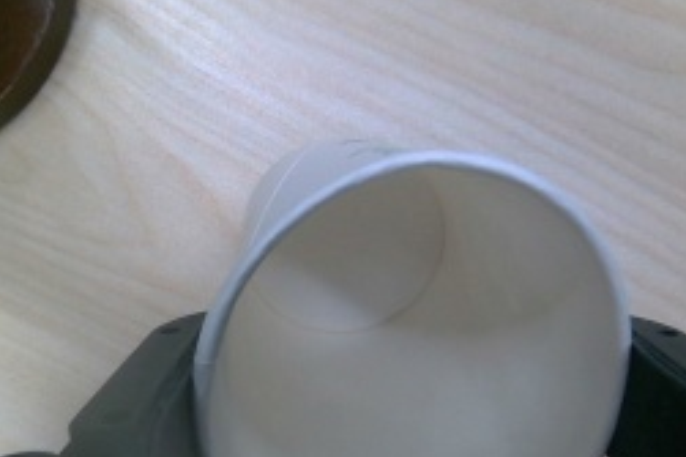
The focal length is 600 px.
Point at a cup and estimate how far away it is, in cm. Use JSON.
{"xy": [416, 340], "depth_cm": 14.9}
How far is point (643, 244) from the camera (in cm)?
17.4
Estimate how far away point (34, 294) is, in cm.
16.8
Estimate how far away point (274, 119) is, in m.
0.168
